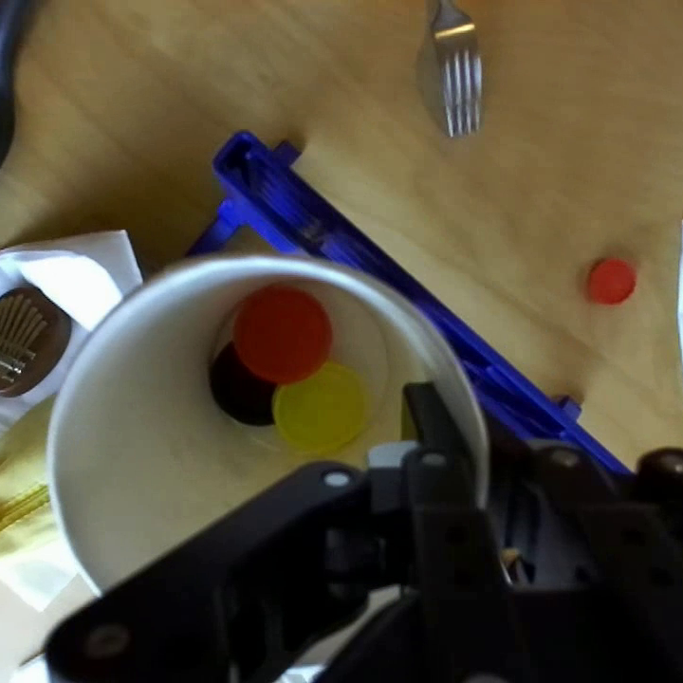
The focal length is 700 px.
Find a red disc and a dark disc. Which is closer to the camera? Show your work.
Red disc: at (611, 280), depth ≈ 47.6 cm
Dark disc: at (236, 389), depth ≈ 22.7 cm
Depths: 22.7 < 47.6
Answer: dark disc
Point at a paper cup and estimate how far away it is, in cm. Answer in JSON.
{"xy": [119, 455], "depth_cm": 17.8}
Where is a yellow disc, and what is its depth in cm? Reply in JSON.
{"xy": [321, 408], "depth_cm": 22.2}
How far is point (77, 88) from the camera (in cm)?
44.2
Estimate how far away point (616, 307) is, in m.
0.48
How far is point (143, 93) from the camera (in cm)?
44.6
